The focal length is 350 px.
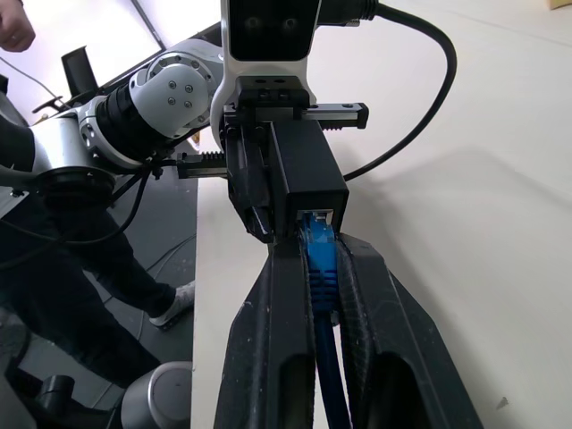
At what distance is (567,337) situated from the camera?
0.551ft

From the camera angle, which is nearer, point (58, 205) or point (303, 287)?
point (303, 287)

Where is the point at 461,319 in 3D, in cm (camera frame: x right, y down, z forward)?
(9.9, 5.8, 19.3)

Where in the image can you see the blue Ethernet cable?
(320, 260)

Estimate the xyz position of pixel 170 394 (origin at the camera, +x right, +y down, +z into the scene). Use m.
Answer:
(-0.118, 0.192, 0.371)

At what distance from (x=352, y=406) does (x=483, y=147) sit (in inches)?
10.29

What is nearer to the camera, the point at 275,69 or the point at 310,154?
the point at 310,154

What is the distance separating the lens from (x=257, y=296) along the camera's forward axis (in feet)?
0.233

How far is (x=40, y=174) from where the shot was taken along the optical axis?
26.7 centimetres

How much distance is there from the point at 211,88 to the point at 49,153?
0.138 metres

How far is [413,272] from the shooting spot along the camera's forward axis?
0.728ft

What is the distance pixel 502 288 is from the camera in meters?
0.195

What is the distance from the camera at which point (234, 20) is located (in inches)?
5.75

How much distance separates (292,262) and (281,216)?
0.043 m

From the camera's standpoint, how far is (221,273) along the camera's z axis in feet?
0.946

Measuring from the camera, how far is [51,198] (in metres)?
0.277

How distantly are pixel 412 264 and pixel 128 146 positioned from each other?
8.94 inches

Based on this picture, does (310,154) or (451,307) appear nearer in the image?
(310,154)
